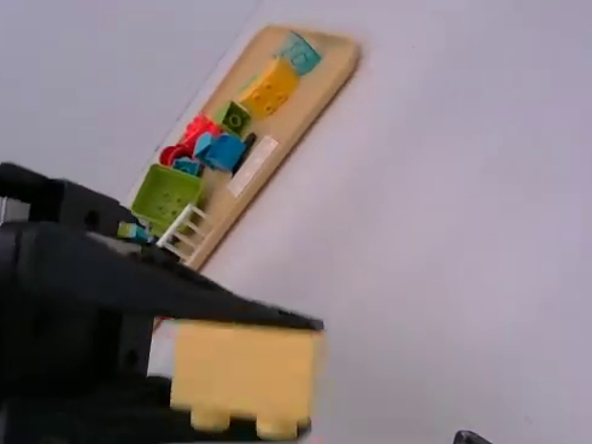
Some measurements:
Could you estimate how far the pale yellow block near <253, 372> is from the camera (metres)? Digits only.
0.108
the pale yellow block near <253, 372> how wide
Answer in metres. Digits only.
0.021
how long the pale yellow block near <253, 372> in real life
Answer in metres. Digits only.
0.032
